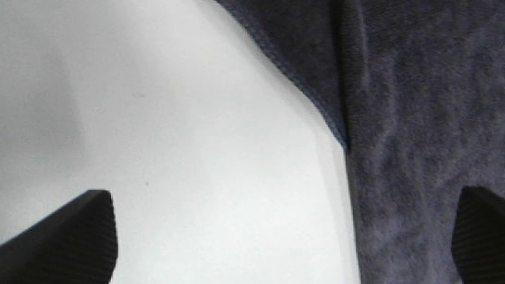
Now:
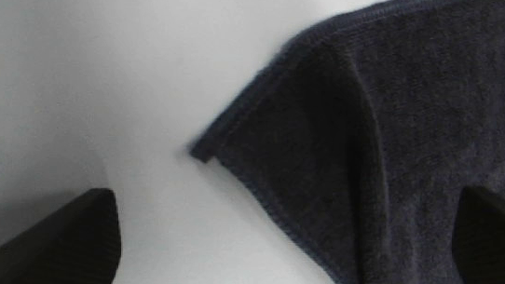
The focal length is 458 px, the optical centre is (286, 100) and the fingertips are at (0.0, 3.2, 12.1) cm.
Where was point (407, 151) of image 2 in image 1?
[385, 9]
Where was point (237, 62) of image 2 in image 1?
out of view
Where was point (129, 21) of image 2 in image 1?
out of view
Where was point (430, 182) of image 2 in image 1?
[408, 39]
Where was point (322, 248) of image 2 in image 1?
[310, 84]
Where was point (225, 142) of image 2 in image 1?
out of view
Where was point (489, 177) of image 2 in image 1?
[465, 41]
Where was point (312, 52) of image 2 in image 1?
out of view
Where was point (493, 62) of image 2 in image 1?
out of view
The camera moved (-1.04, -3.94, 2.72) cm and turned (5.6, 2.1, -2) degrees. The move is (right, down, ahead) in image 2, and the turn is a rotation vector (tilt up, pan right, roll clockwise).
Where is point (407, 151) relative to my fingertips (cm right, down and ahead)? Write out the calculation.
Match in image 1: (385, 9)
Lens distortion: small
Without the rotation = (385, 9) rotated by (-5.6, -2.1, 2) degrees = (369, 58)
Shift in y = 58 - 151 = -93 px
Pixels from centre = 58 - 100 = -42 px
Depth = (focal length × move down - pixels from centre × move ahead) / shift = (458 × (-3.94) - (-42) × 2.72) / (-93) = (-1804.52 - (-114.24)) / (-93) = -1690.28 / (-93) = 18.2 cm
Right of the camera = (x - centre x) × depth / focal length = (407 - 286) × 18.2 / 458 = 4.8 cm
Down from the camera = (y - centre y) × depth / focal length = (151 - 100) × 18.2 / 458 = 2.0 cm
From the fingertips = (right, down, depth) - fingertips = (4.8, 2.0, 18.2) - (0.0, 3.2, 12.1) = (4.8, -1.2, 6.1) cm
Between the fingers? no
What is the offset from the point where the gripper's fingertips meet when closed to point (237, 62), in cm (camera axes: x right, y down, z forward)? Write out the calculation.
Match in image 1: out of view, so can't triangulate
Depth ≈ 14.2 cm
Right of the camera = (x - centre x) × depth / focal length = (237 - 286) × 14.2 / 458 = -1.5 cm
Down from the camera = (y - centre y) × depth / focal length = (62 - 100) × 14.2 / 458 = -1.2 cm
From the fingertips = (right, down, depth) - fingertips = (-1.5, -1.2, 14.2) - (0.0, 3.2, 12.1) = (-1.5, -4.4, 2.1) cm
Between the fingers? no
